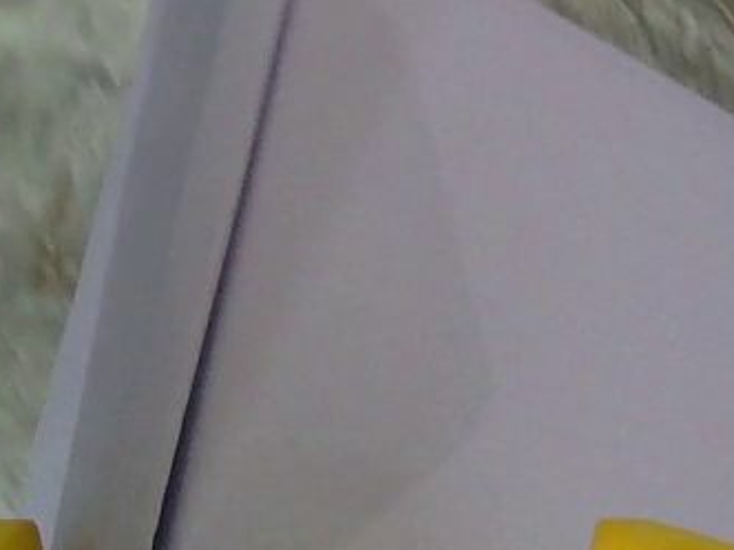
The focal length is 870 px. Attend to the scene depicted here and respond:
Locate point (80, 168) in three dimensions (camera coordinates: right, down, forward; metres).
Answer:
(-0.053, -0.020, 0.157)

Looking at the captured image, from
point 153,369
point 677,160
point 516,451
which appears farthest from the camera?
point 677,160

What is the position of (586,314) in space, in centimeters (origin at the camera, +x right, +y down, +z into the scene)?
(3.0, 0.5, 12.1)

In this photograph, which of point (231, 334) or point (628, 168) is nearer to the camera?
point (231, 334)

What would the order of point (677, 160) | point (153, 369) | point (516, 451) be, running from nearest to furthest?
point (153, 369) → point (516, 451) → point (677, 160)

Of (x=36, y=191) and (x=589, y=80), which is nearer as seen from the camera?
(x=589, y=80)

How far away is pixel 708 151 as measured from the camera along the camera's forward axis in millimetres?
139

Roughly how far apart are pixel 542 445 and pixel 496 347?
0.015 meters

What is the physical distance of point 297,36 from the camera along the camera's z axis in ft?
0.327

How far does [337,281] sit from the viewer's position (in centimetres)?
10.0

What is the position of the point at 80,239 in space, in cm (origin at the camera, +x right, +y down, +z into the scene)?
(-5.3, -0.7, 15.7)

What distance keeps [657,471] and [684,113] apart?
0.054 m

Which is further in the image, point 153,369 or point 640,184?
point 640,184

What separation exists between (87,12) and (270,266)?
89mm

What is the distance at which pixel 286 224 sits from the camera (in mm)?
96

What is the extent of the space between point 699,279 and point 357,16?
68 mm

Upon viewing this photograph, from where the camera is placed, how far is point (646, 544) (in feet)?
0.277

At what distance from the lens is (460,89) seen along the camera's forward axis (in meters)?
0.112

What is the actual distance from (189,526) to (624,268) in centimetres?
7.1

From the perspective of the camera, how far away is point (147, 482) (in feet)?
0.287

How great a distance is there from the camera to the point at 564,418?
4.65 inches

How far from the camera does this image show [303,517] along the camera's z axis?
9.6cm

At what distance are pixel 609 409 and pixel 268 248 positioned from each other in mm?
56
